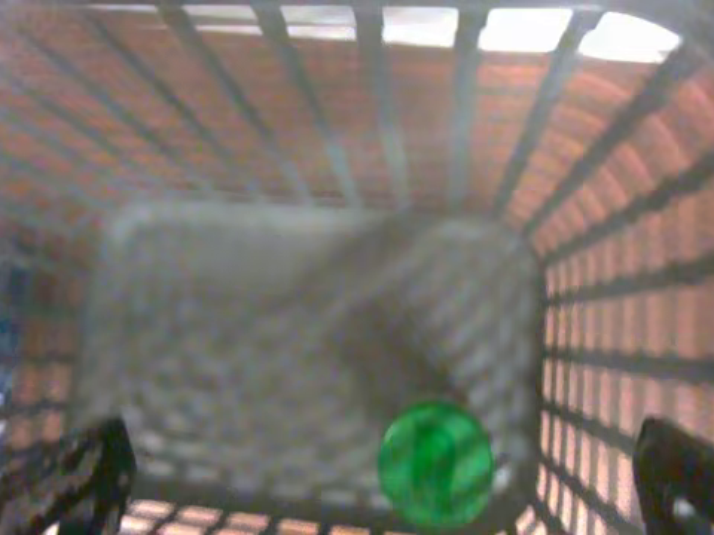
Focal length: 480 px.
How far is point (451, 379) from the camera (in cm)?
35.9
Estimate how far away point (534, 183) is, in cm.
28.3
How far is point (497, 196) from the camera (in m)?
0.32
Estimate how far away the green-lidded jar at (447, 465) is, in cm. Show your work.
Physical size ≈ 6.4 cm
Opposite edges: (378, 465), (494, 465)
Size in the image = 494 - 378 = 116 px
Depth = focal length * physical size / size in the image = 480 * 6.4 / 116 = 26.5 cm
